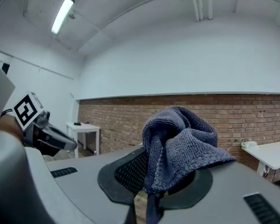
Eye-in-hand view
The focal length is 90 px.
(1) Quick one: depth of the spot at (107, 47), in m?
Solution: Close to 2.12 m.
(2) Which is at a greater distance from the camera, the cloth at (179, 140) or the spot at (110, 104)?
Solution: I'd go with the spot at (110, 104).
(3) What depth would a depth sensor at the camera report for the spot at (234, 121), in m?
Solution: Close to 0.68 m.
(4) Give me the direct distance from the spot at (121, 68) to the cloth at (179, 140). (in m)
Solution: roughly 1.82 m
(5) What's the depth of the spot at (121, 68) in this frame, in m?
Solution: The spot at (121, 68) sits about 1.61 m away.
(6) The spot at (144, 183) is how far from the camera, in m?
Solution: Approximately 0.09 m.
